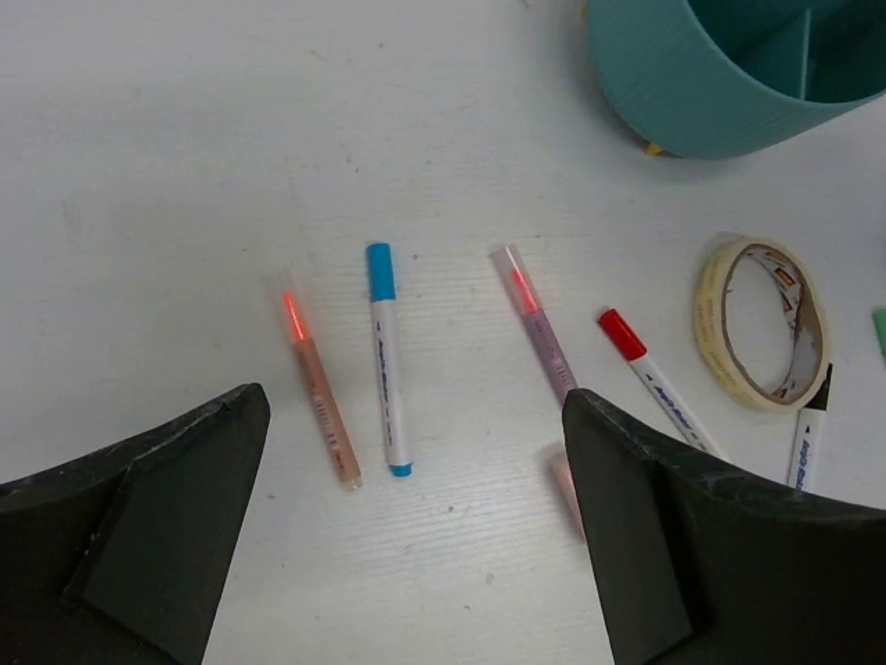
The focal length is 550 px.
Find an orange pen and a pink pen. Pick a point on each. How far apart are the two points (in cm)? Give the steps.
Orange pen: at (327, 414), depth ≈ 27.8 cm
Pink pen: at (505, 259), depth ≈ 30.0 cm
Gap in the image plane ≈ 12.5 cm
Depth gap = 30.0 - 27.8 = 2.2 cm
Distance = √(gap in the image plane² + depth gap²) = √(12.5² + 2.2²) = 12.7 cm
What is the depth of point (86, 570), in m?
0.07
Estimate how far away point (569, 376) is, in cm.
30.2
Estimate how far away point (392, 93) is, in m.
0.30
